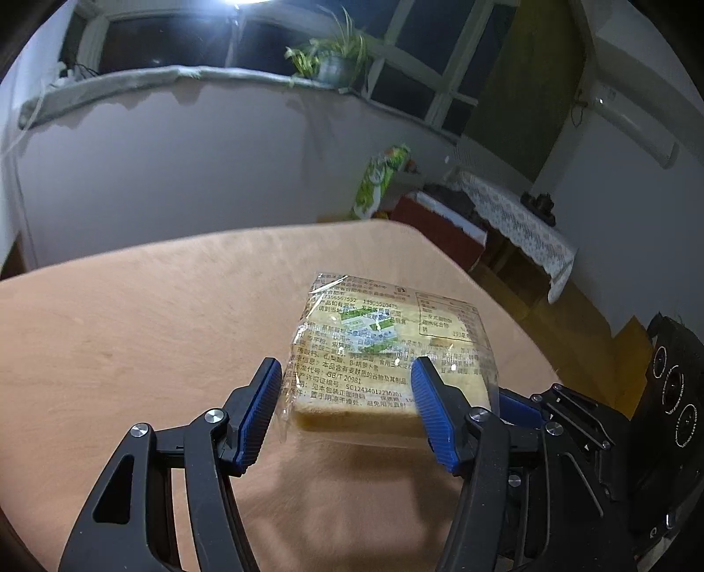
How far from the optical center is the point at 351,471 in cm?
15.2

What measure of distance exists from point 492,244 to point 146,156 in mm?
1516

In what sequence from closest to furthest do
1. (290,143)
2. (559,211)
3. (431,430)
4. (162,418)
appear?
(431,430)
(162,418)
(290,143)
(559,211)

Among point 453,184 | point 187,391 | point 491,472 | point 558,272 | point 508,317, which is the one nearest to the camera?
point 491,472

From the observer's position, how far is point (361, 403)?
10.9 centimetres

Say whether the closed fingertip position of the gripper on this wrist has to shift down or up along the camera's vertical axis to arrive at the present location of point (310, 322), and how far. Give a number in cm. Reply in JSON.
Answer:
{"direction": "up", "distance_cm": 2.1}

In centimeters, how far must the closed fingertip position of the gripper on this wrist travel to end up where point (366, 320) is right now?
2.4

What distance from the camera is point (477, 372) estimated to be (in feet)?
0.427

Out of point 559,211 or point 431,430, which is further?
point 559,211

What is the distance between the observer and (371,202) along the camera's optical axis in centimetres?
90.9

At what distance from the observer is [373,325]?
5.35 inches

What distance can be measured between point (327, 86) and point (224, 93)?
27.3cm

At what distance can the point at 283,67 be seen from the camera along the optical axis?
0.496m

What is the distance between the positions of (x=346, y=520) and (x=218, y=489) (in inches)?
4.98

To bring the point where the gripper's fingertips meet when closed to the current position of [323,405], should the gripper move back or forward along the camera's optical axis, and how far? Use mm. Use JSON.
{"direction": "back", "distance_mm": 25}

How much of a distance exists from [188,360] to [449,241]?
2.564 ft

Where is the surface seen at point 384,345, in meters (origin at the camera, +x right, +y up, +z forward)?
(0.019, -0.025, 0.130)

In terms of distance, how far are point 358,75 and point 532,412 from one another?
83.1 centimetres

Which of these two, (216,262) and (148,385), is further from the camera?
(216,262)

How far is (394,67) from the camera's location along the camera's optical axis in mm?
1269

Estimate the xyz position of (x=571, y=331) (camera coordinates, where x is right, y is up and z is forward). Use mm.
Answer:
(1194, -201, 1063)

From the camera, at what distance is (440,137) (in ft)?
3.053

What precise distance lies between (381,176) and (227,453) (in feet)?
2.979

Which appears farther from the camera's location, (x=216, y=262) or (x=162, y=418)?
(x=216, y=262)

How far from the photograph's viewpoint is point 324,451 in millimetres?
159

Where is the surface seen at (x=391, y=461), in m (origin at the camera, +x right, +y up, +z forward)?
(0.032, -0.119, 0.165)

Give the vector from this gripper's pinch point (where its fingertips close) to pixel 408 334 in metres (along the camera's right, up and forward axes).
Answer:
(0.032, 0.014, 0.006)
